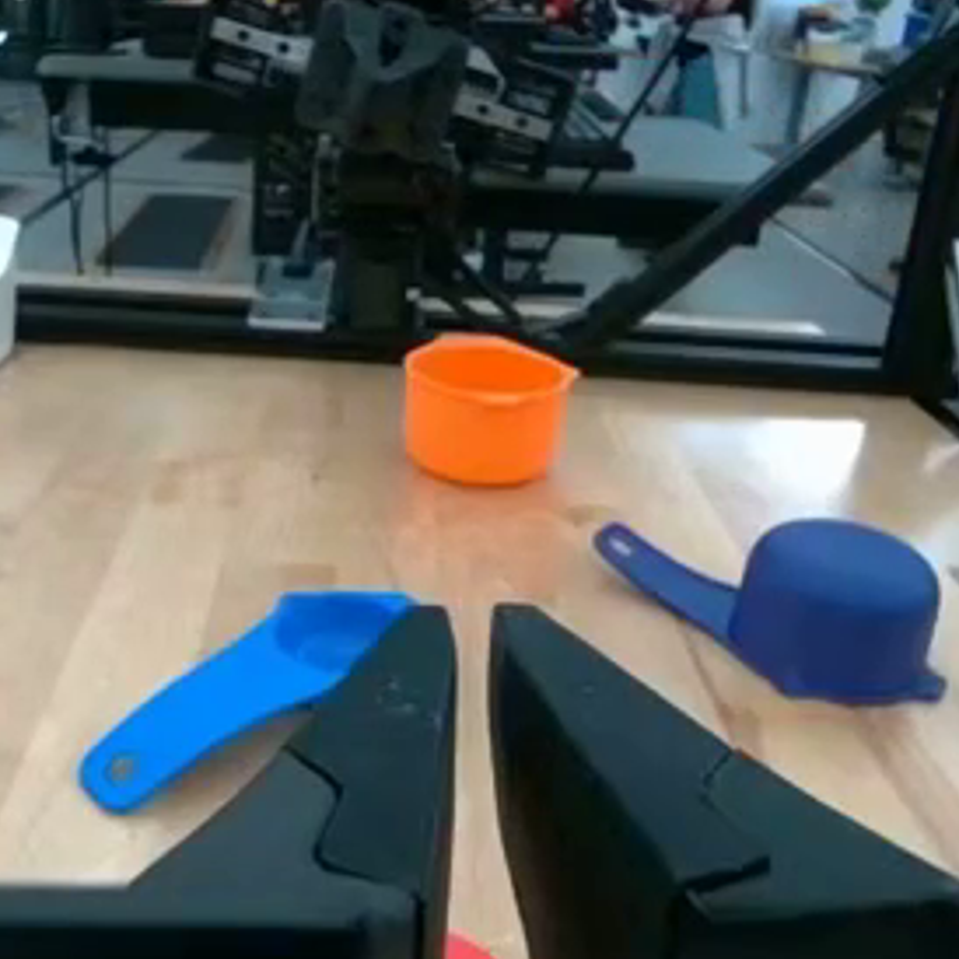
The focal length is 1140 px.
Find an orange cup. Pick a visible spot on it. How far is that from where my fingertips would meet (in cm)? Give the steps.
Where the fingertips would meet: pixel (464, 673), depth ≈ 11.0 cm
Orange cup: pixel (488, 407), depth ≈ 56.0 cm
Ahead = object depth − fingertip depth = 56.0 − 11.0 = 45.0 cm
Right of the fingertips ≈ 5.3 cm
Down from the fingertips ≈ -5.2 cm
Total distance = √(ahead² + right² + down²) = √(45.0² + 5.3² + (-5.2)²) = 45.6 cm
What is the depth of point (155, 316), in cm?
75.6
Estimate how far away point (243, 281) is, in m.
0.851
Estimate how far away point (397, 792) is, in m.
0.069
